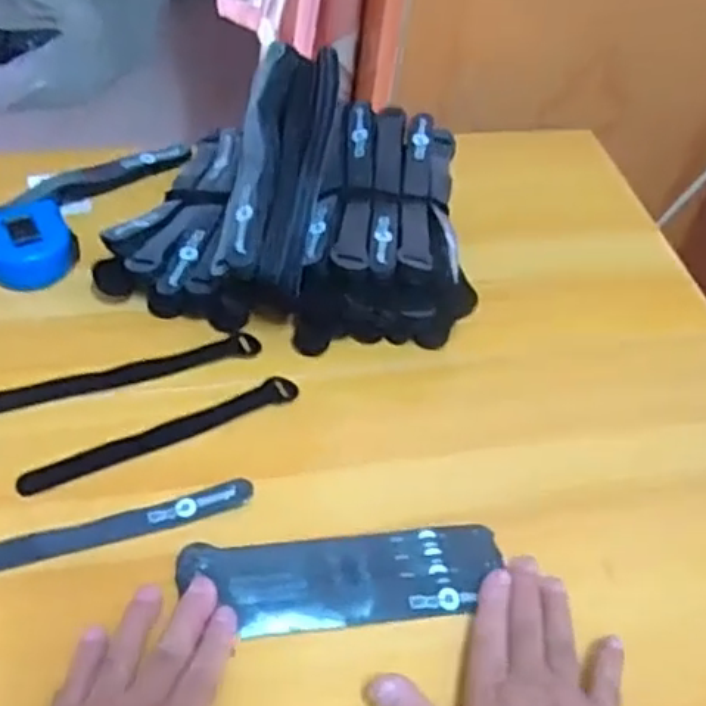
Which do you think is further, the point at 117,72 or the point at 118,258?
the point at 117,72

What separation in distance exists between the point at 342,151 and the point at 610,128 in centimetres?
42.4

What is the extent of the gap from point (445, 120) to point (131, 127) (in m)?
0.997

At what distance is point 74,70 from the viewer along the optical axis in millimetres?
1663

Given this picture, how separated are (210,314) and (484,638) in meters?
0.304

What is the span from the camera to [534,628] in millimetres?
500

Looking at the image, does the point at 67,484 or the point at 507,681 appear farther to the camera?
the point at 67,484

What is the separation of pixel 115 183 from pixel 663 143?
2.080ft

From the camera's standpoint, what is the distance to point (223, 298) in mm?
635

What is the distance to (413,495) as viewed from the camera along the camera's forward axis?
612mm

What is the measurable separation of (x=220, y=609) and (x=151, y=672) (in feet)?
0.183

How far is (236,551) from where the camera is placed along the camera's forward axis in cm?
52.3

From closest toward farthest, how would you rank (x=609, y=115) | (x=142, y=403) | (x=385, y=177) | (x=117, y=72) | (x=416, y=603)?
(x=416, y=603)
(x=142, y=403)
(x=385, y=177)
(x=609, y=115)
(x=117, y=72)

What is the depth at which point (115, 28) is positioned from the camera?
169.0cm

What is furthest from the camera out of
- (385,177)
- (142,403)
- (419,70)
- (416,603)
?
(419,70)

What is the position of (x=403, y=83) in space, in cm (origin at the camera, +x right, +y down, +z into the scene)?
(5.1, -27.4, 87.4)

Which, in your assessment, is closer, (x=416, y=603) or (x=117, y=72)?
(x=416, y=603)

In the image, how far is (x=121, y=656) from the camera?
1.526ft

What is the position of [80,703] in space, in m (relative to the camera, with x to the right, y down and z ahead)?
(-0.142, 0.183, 0.440)

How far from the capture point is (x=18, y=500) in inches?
21.41

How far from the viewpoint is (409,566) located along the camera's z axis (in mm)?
535

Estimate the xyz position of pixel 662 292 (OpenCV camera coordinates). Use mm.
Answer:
(274, -53, 762)

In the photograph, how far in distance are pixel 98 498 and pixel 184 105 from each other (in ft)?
4.345
